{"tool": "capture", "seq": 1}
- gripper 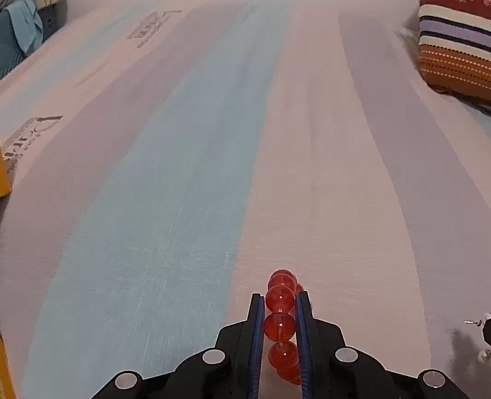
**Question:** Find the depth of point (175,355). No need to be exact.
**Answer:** I'd say 16 cm.

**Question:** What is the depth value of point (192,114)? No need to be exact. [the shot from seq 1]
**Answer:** I'd estimate 36 cm.

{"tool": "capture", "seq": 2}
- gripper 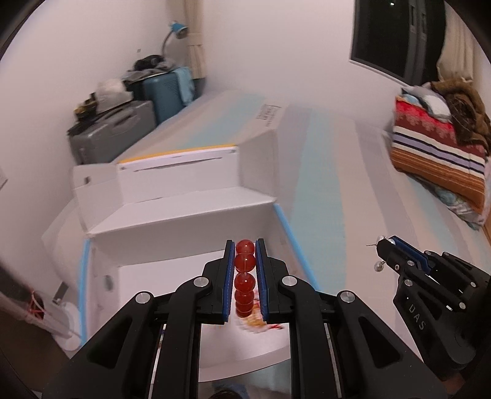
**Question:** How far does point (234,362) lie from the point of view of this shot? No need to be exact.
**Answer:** Roughly 23 cm.

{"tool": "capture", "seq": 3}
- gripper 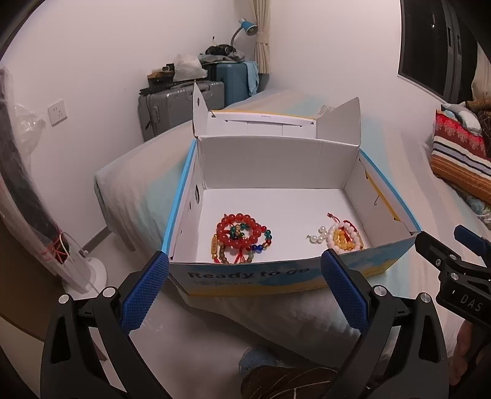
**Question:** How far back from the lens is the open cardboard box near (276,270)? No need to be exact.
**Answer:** I'd estimate 18 cm.

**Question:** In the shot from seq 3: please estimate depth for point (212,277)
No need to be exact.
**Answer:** I'd estimate 18 cm.

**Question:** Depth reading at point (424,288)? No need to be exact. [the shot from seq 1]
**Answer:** Estimated at 19 cm.

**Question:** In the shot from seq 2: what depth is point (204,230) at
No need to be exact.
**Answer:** It's roughly 32 cm from the lens.

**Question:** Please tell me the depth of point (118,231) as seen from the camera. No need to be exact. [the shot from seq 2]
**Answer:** Roughly 25 cm.

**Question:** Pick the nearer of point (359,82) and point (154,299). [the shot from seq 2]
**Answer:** Point (154,299) is the nearer one.

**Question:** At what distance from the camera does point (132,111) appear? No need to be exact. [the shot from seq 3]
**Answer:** It's roughly 79 cm from the lens.

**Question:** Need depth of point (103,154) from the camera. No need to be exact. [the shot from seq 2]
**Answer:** That's 63 cm.

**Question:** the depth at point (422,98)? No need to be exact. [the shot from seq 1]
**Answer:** Looks like 47 cm.

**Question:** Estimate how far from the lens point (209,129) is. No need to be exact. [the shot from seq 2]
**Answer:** The camera is 82 cm from point (209,129).

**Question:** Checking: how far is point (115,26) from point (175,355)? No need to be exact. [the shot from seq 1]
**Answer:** The distance is about 93 cm.

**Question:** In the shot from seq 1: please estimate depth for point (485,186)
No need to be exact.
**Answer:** 29 cm from the camera.

